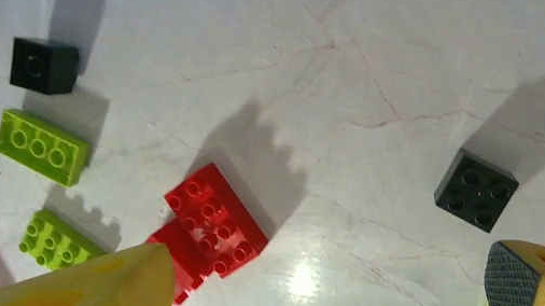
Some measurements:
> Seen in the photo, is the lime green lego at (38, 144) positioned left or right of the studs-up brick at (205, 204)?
Left
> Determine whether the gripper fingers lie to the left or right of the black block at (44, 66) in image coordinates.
Right
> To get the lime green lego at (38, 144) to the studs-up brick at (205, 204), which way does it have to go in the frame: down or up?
Down
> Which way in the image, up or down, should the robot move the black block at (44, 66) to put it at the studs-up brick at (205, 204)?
Down
